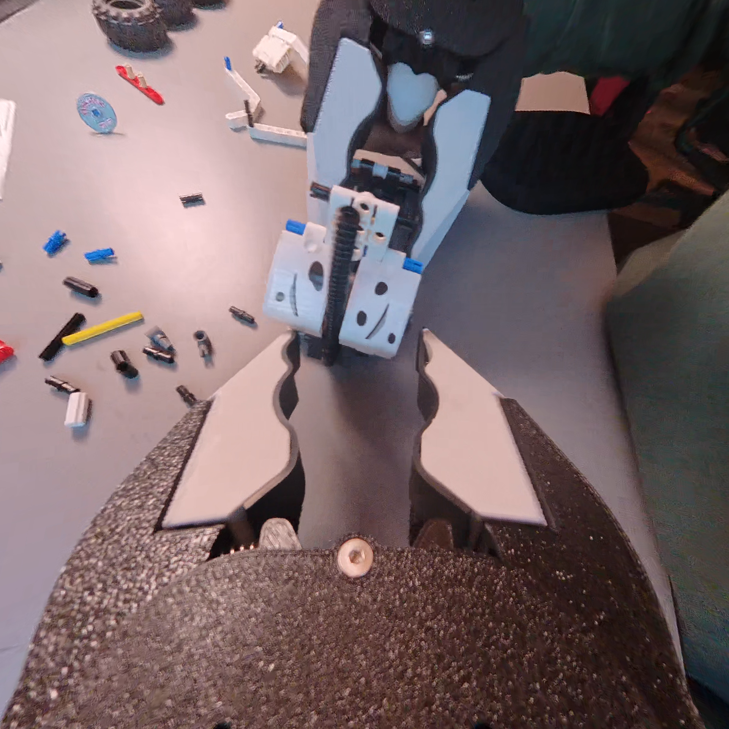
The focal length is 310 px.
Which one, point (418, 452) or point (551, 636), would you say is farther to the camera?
point (418, 452)

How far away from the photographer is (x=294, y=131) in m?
0.263

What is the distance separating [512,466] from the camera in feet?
0.239

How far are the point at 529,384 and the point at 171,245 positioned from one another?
26.2 cm

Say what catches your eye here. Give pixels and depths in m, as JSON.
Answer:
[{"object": "yellow rod", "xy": [102, 328], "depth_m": 0.175}, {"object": "black ribbed hose", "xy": [339, 284], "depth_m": 0.105}, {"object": "knobbly black tyre", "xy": [130, 23], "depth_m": 0.266}, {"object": "matte grey table", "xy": [158, 177], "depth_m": 0.230}]

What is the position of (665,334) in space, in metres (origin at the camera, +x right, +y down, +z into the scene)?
(0.189, -0.019, 0.192)

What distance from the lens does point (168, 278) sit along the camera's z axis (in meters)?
0.198

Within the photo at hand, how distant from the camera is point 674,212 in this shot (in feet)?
4.752

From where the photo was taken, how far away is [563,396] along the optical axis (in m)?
0.208

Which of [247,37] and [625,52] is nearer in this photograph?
[625,52]

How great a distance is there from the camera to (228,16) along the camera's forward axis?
1.100 ft

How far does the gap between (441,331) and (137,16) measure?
379 millimetres

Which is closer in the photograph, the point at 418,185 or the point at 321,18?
the point at 321,18

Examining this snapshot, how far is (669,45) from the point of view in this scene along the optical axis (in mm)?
239

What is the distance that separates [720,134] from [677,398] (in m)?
1.629

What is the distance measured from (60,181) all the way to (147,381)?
172 millimetres

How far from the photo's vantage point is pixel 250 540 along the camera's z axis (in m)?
0.065

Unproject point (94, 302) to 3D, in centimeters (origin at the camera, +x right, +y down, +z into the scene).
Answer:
(-16.3, -3.8, 18.4)
